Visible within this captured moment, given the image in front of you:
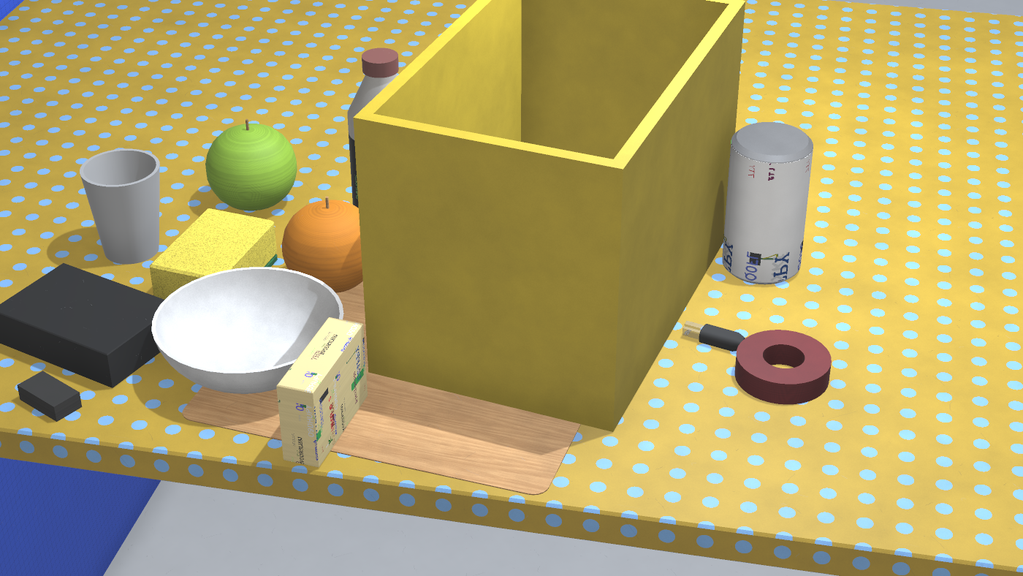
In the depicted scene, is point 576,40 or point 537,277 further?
point 576,40

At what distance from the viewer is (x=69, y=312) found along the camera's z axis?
4.340 ft

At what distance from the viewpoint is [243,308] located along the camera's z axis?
135.2 cm

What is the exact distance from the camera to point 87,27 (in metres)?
1.85

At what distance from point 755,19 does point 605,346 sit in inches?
30.19

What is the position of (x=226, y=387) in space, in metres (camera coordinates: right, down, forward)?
(-0.210, 0.073, 1.246)

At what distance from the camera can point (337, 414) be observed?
1226 mm

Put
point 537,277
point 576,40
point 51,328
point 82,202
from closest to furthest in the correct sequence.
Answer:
point 537,277 < point 51,328 < point 576,40 < point 82,202

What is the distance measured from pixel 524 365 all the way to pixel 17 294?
1.368ft

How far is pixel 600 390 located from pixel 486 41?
1.045 feet

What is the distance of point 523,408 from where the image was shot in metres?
1.27

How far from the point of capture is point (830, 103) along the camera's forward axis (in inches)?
66.65

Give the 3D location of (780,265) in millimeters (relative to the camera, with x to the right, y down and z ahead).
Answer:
(223, -18, 1400)

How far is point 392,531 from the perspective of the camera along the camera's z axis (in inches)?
94.28

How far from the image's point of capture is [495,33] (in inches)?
54.45

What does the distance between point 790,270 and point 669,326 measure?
0.435 ft

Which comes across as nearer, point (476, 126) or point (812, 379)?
point (812, 379)
